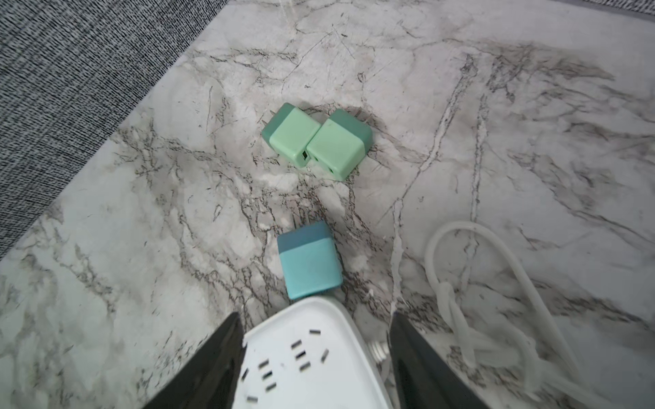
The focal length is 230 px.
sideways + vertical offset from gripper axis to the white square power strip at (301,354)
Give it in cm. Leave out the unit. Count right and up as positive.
(-1.2, -6.0)
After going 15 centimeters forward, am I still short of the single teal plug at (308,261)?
no
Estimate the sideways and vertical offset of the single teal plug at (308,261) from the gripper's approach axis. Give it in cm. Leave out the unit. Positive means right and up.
(-0.9, -2.6)
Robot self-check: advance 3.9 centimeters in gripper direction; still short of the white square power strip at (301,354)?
no
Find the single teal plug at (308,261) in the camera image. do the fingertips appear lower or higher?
lower
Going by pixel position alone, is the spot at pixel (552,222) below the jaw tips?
no
